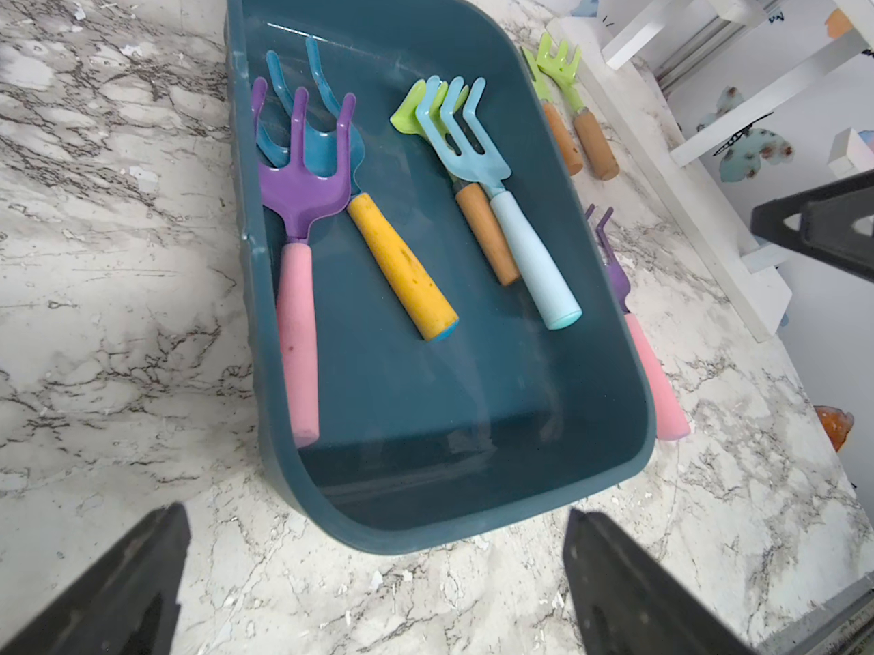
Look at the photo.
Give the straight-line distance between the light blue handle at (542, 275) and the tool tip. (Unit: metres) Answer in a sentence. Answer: It's 0.263m.
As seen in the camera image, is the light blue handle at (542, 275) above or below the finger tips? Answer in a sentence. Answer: In the camera image, the light blue handle at (542, 275) is above the finger tips.
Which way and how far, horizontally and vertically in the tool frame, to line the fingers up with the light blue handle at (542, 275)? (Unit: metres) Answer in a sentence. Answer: Shift 0.120m right and 0.063m down.
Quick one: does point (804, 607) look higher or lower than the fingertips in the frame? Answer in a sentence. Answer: In the frame, point (804, 607) appears lower than the fingertips.
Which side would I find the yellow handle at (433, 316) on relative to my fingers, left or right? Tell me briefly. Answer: Right, no doubt.
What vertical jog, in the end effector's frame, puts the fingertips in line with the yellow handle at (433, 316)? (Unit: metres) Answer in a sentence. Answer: It's 0.065m down.
